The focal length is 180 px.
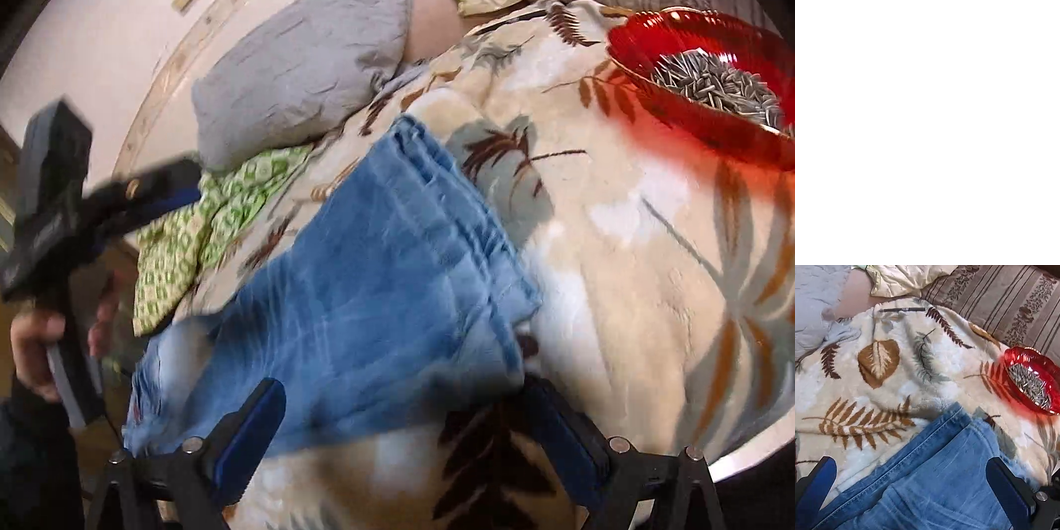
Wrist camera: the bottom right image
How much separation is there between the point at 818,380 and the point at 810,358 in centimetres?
7.8

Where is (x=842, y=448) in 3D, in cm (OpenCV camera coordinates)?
(-12.4, 7.3, 23.2)

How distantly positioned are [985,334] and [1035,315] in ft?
0.593

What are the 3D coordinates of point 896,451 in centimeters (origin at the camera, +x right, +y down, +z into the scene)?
(-4.2, 7.6, 24.0)

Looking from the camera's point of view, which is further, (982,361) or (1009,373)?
(982,361)

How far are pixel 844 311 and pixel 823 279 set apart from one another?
0.158 metres

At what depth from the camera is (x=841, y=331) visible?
0.420 m

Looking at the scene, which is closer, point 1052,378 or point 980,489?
point 980,489

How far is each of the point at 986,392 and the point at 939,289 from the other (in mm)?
469

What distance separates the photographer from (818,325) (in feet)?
1.071

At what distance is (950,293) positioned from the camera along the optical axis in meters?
0.559

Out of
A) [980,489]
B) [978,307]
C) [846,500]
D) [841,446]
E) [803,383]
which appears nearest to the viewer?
[846,500]

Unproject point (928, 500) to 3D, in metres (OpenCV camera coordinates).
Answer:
(0.003, 0.118, 0.181)

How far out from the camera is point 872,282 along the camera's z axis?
52.3 cm

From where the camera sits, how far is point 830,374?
0.322 m

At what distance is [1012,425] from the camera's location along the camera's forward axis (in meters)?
0.295

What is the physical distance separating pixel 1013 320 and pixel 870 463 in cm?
51.6

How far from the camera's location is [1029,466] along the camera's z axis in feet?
0.778

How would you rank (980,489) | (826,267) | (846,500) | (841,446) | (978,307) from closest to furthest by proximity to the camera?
1. (846,500)
2. (980,489)
3. (841,446)
4. (826,267)
5. (978,307)

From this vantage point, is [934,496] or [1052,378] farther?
[1052,378]

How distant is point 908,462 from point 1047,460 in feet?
0.825

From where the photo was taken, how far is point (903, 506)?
0.172 metres

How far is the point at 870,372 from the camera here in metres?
0.338
